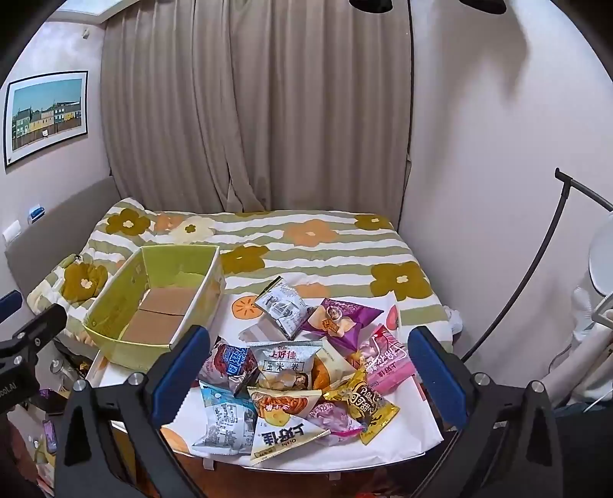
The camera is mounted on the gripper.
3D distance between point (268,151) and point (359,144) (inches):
22.5
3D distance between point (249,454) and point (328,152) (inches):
58.1
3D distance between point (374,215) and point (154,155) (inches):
61.0
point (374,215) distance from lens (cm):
139.8
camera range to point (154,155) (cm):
125.5
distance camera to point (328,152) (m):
1.348
